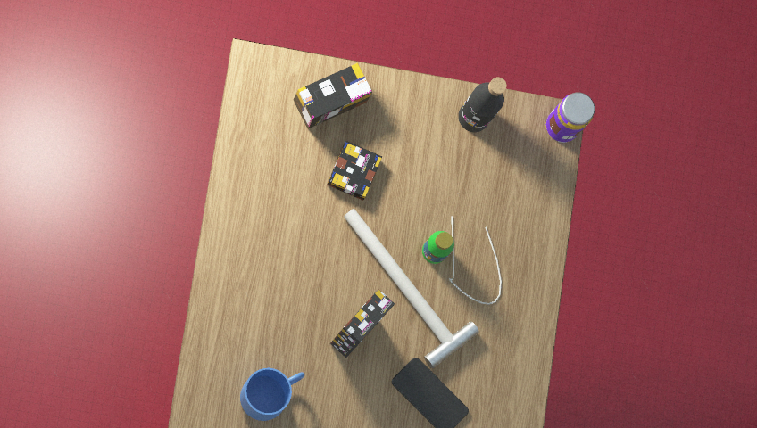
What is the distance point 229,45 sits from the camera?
5.939 metres

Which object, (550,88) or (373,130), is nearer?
(373,130)

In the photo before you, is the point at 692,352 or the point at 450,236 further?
the point at 692,352

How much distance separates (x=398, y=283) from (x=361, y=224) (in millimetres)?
129

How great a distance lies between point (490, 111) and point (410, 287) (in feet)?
1.165

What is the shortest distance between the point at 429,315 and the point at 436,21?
1.258 meters

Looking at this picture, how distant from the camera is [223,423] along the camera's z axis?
485.3 cm

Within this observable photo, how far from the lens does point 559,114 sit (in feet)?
16.249

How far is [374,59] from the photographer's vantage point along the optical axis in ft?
19.633

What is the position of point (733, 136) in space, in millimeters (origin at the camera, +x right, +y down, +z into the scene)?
(800, -174, 6077)

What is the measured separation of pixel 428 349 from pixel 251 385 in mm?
334

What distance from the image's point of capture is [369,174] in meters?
4.963

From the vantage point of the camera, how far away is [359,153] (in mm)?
4969

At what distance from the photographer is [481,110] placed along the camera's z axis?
4902 mm

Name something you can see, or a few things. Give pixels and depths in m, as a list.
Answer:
- mug (267, 393): 4.873 m

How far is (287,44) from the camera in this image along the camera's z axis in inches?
234.66

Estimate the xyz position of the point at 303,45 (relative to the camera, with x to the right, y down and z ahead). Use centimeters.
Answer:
(-16.5, -37.4, 596.6)
